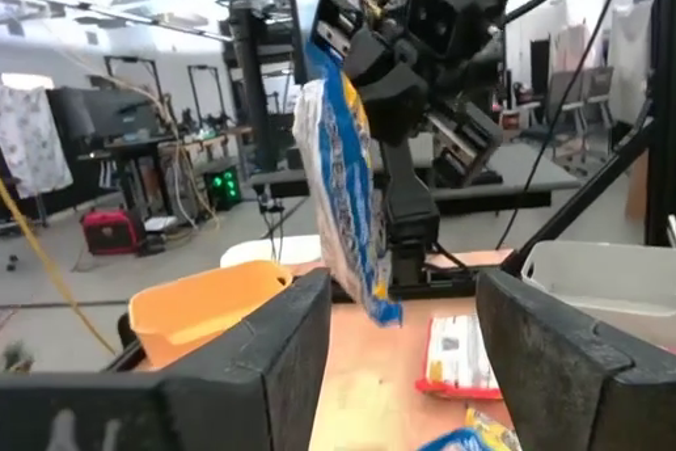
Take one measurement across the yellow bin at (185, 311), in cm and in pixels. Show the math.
Real span ~ 21.3 cm
Edges: (138, 336), (272, 262)
Apparent span = sqrt((272 - 138)**2 + (336 - 262)**2) = 153 px
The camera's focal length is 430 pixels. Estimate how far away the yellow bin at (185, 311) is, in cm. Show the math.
Distance = focal length * real span / apparent span = 430 * 21.3 / 153 = 59.9 cm
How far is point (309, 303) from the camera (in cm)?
8.3
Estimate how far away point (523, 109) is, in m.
4.61
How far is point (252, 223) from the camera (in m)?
4.25
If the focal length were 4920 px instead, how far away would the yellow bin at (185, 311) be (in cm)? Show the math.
Distance = focal length * real span / apparent span = 4920 * 21.3 / 153 = 684.9 cm
